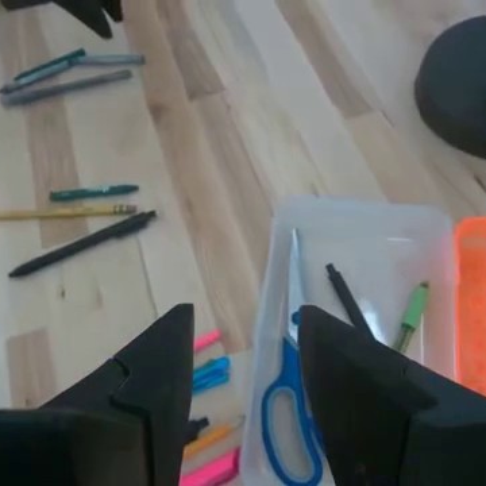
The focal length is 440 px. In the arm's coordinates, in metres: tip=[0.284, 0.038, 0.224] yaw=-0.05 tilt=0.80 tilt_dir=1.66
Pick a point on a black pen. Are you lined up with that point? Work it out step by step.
Black pen: pixel (346, 293)
Where the gripper would land if lowered straight down: (263, 404)
Gap right in the picture ≈ 0.068 m
Gap up in the picture ≈ 0.081 m
Picture right, in the arm's axes = (cos(yaw), sin(yaw)) = (cos(-0.05), sin(-0.05)) = (0.999, -0.050)
Picture up, in the arm's axes = (-sin(yaw), cos(yaw)) = (0.050, 0.999)
Move = gap right × picture right + gap up × picture up = 0.068 × (0.999, -0.050) + 0.081 × (0.050, 0.999) = (0.072, 0.078) m
Goal = tip + move = (0.284, 0.038) + (0.072, 0.078) = (0.356, 0.116) m
Distance to move = √(0.072² + 0.078²) = 0.106 m
Lined up (within 0.02 m)? 0.106 ≥ 0.02, so no
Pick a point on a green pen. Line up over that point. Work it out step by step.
Green pen: pixel (411, 313)
Where the gripper would land if lowered straight down: (263, 404)
Gap right in the picture ≈ 0.111 m
Gap up in the picture ≈ 0.061 m
Picture right, in the arm's axes = (cos(yaw), sin(yaw)) = (cos(-0.05), sin(-0.05)) = (0.999, -0.050)
Picture up, in the arm's axes = (-sin(yaw), cos(yaw)) = (0.050, 0.999)
Move = gap right × picture right + gap up × picture up = 0.111 × (0.999, -0.050) + 0.061 × (0.050, 0.999) = (0.114, 0.055) m
Goal = tip + move = (0.284, 0.038) + (0.114, 0.055) = (0.398, 0.093) m
Distance to move = √(0.114² + 0.055²) = 0.127 m
Lined up to begin with (within 0.02 m)? 0.127 ≥ 0.02, so no
